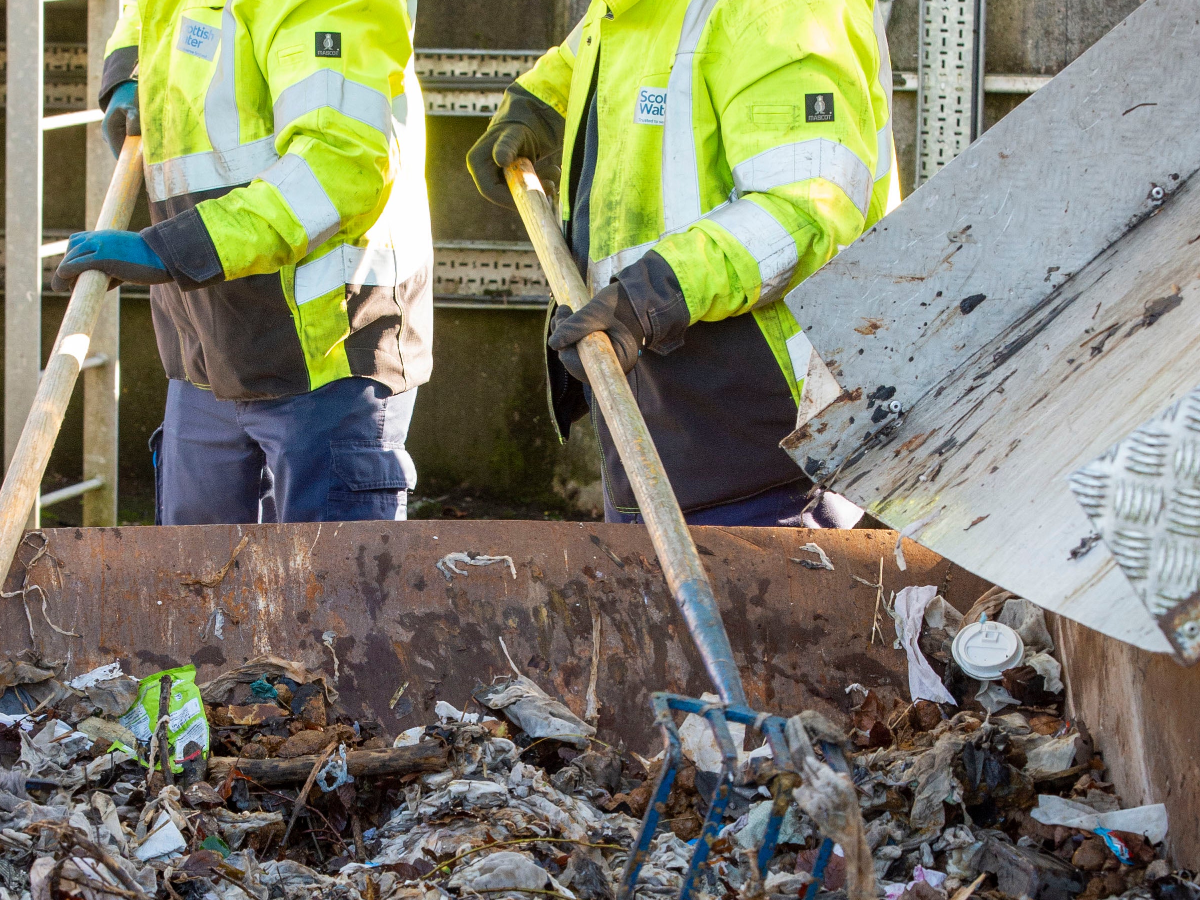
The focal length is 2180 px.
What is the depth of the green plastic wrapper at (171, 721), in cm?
330.9
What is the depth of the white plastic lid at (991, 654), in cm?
318.2
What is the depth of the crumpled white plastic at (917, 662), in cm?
345.7
